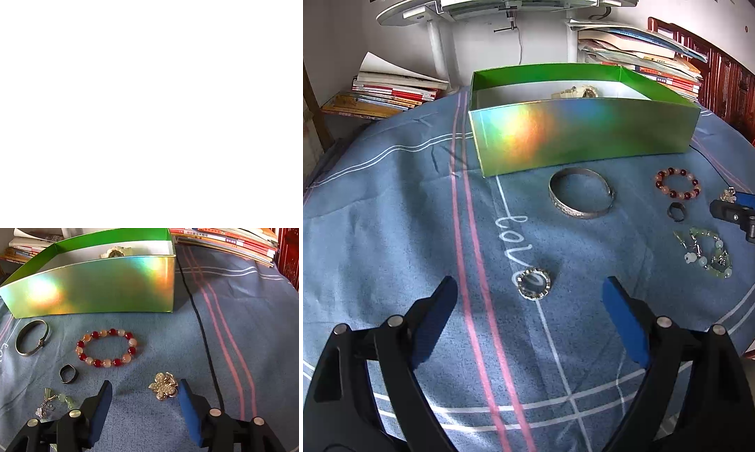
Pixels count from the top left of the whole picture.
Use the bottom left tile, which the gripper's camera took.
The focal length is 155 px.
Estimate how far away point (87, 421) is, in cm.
7.0
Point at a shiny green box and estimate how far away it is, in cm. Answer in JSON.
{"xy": [98, 291], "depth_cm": 16.4}
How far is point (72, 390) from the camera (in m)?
0.131
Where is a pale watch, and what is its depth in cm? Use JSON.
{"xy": [116, 252], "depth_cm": 25.3}
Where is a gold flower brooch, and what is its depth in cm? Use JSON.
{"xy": [164, 385], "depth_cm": 12.5}
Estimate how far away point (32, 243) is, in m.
0.340
